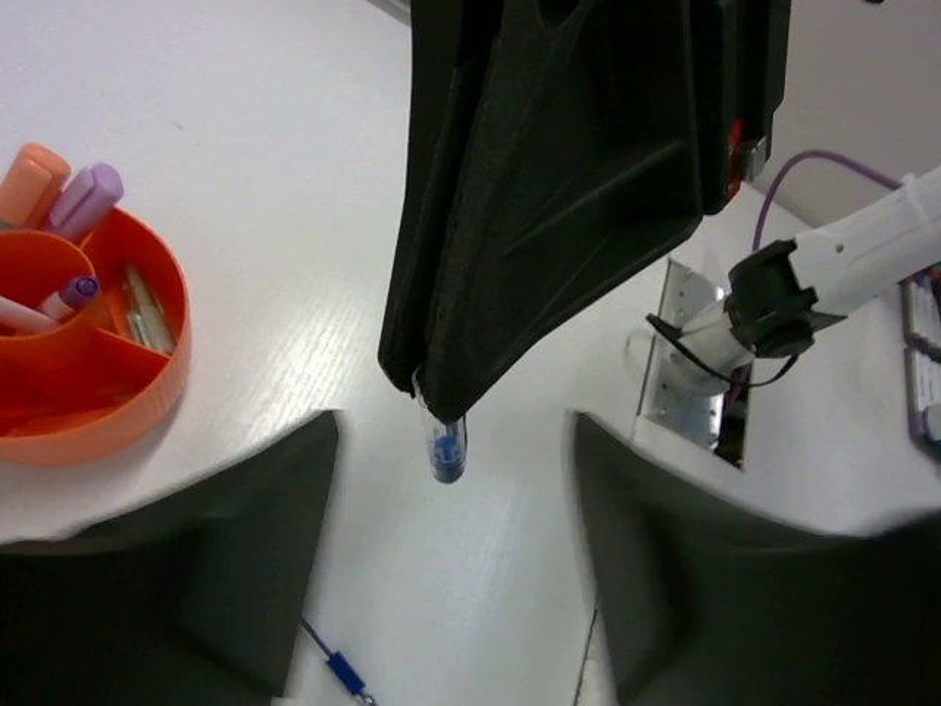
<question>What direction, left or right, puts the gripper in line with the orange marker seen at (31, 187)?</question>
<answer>left</answer>
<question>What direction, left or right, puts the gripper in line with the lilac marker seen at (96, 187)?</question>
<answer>left</answer>
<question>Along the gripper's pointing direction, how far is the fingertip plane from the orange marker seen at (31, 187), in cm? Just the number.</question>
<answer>18.6</answer>
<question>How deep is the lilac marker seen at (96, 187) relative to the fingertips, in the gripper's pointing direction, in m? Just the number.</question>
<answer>0.190</answer>
